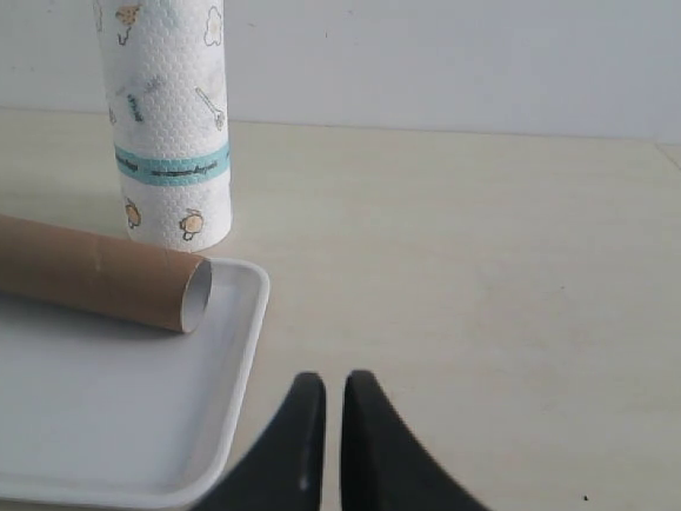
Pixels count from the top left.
Prompt: Nudging the brown cardboard tube so it sits nearer the image's vertical centre line means moving it which way, left or right?
Response: right

Prompt: Suppose you trimmed away the right half of the picture. Would most of the printed paper towel roll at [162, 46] remain?
Response: yes

Prompt: Suppose a check flags an error unless the brown cardboard tube sits left of the gripper from the camera's view. Would the check pass?
Response: yes

Prompt: In standard image coordinates, where y grows downward, which of the brown cardboard tube or the printed paper towel roll has the smaller y value?
Response: the printed paper towel roll

